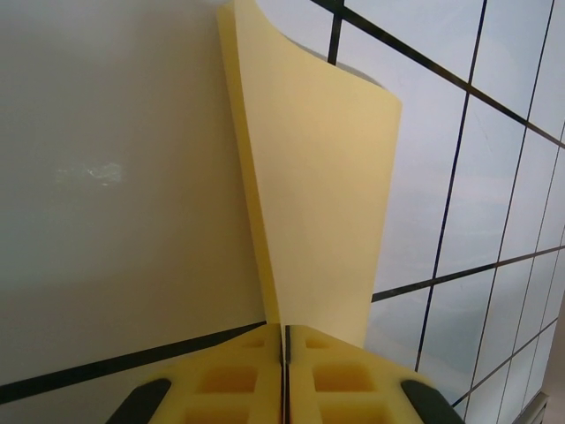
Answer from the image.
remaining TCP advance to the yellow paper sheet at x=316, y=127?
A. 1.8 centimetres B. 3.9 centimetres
B
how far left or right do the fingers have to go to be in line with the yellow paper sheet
right: 0.9 centimetres
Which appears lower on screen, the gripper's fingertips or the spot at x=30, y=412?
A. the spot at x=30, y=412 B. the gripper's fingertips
A
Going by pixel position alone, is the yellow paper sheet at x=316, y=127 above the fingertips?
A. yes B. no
A
